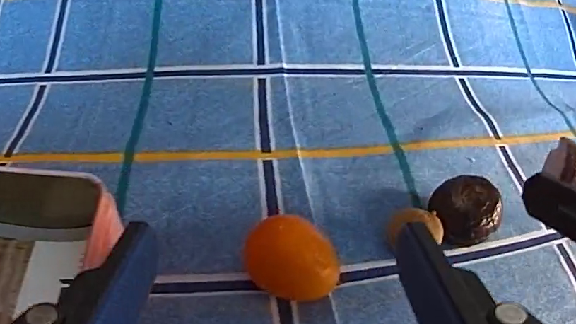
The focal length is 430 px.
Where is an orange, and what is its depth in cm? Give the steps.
Pixel: (289, 257)
Opposite edges: (244, 258), (337, 258)
Apparent span = 337 - 244 = 93 px
Real span ~ 3.8 cm
Depth = focal length * real span / apparent span = 430 * 3.8 / 93 = 17.6 cm
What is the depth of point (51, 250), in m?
0.178
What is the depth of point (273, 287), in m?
0.165
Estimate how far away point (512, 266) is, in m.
0.187
